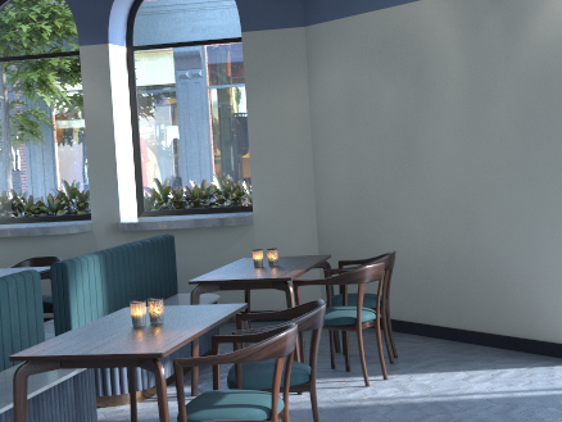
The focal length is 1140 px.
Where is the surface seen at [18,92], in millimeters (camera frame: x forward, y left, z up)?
(11492, 2645, 1191)

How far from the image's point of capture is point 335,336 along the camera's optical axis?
8703 mm

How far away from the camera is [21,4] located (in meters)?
11.4

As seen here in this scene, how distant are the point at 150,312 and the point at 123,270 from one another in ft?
8.61

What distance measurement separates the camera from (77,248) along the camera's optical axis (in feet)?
35.9

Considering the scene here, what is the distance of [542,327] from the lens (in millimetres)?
8091

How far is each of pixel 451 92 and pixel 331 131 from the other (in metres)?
1.64

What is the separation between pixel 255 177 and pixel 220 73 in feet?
3.96

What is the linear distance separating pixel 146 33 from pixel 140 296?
11.8 ft

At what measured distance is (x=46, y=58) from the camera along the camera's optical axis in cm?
1139

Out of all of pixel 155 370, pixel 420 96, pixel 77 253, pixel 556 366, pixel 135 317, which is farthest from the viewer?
pixel 77 253

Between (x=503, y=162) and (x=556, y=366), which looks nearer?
(x=556, y=366)

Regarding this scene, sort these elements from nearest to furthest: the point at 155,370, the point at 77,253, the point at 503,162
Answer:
1. the point at 155,370
2. the point at 503,162
3. the point at 77,253

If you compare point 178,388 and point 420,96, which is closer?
point 178,388

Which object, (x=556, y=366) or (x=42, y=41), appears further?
(x=42, y=41)

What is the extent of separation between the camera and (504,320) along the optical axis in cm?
841

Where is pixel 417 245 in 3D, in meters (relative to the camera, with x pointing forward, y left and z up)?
(9.20, -1.11, -0.28)

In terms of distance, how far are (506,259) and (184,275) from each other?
11.5 ft

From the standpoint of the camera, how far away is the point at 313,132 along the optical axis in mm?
10330

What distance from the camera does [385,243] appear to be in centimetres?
956

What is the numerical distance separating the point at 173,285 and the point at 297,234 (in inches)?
63.6

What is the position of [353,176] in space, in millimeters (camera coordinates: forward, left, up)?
(9866, -630, 301)

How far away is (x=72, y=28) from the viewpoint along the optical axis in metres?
11.3
